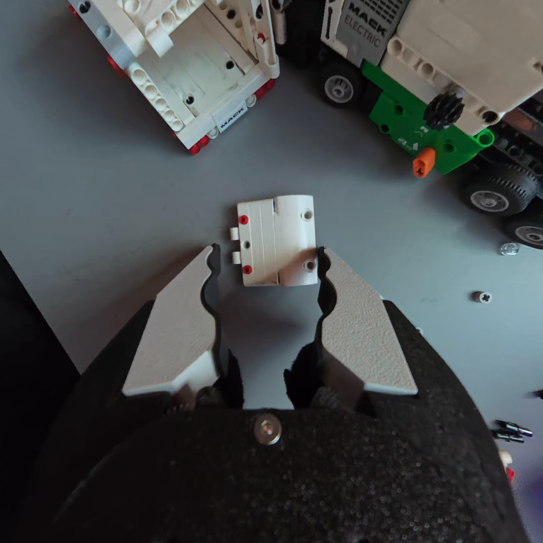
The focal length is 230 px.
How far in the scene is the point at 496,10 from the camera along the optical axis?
6.9 centimetres

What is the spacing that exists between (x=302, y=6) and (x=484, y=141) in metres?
0.11

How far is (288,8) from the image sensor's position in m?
0.11

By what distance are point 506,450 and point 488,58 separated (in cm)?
21.4

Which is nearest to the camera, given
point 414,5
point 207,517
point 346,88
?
point 207,517

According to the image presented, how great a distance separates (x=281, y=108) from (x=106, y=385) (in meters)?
0.18

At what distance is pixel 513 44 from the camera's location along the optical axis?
73 millimetres

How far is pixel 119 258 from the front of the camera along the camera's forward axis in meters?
0.17

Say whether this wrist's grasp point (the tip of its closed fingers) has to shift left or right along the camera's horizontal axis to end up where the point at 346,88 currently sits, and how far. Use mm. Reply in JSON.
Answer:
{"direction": "right", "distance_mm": 45}

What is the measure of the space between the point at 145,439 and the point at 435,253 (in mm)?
174

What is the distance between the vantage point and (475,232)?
0.15 metres

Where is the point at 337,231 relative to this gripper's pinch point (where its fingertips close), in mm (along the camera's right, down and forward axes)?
(45, -12, 1)

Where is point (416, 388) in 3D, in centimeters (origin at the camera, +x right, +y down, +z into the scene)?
(3.9, 3.1, 6.1)

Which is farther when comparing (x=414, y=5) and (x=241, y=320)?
(x=241, y=320)

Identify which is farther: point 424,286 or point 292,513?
point 424,286

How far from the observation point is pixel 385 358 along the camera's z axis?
0.225ft

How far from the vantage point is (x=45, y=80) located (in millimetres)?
164

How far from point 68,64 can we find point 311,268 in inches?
8.87

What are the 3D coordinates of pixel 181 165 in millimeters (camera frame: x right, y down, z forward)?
(-63, -74, 160)

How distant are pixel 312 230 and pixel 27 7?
0.26 meters

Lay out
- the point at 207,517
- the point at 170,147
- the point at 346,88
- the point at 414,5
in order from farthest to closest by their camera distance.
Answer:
the point at 170,147
the point at 346,88
the point at 414,5
the point at 207,517

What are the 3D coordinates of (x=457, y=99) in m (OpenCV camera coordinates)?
(0.073, -0.067, 0.089)

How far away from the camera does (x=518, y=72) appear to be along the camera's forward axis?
7.7 cm

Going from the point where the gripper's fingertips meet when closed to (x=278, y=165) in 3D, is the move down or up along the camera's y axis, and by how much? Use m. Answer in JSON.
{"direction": "up", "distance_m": 0.057}

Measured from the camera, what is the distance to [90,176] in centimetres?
16.4

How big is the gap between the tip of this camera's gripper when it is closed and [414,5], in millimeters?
118

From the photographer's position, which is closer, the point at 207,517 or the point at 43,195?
the point at 207,517
